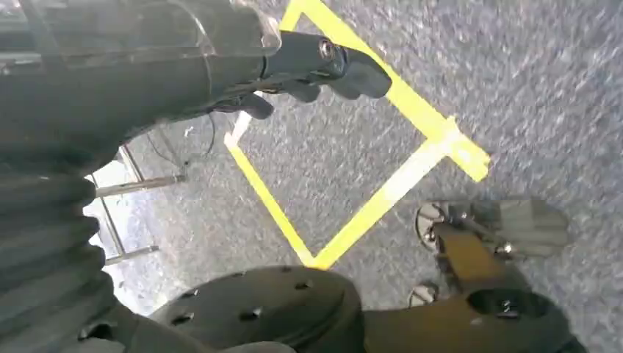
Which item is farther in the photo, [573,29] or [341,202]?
[341,202]

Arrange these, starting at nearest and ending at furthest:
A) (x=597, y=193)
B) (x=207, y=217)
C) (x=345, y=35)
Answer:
1. (x=597, y=193)
2. (x=345, y=35)
3. (x=207, y=217)

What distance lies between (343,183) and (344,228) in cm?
6.8

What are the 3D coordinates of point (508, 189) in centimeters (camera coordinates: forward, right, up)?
(33.9, 20.7, -1.2)

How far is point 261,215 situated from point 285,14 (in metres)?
0.351

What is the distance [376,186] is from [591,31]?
27.1cm

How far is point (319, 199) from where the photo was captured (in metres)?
0.502

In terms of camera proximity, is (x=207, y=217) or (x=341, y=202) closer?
(x=341, y=202)

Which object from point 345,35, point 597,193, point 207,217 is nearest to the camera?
point 597,193

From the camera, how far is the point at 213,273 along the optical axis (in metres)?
0.706

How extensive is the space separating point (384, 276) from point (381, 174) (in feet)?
0.464

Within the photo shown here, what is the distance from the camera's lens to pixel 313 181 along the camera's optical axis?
50.8 centimetres

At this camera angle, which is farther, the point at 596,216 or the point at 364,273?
the point at 364,273

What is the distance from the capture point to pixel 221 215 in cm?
67.1

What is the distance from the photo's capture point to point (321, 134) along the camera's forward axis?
1.612ft

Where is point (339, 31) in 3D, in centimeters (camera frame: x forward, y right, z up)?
(45.4, 3.3, 21.3)

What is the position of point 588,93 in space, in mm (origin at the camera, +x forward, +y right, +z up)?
(293, 256, 80)

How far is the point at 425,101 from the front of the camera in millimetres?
389

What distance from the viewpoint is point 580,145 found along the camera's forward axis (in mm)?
299

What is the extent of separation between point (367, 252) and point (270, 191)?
0.213 meters

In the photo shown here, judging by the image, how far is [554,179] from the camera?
313 mm

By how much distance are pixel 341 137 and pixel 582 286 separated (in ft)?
1.063

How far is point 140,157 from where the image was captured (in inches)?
35.77
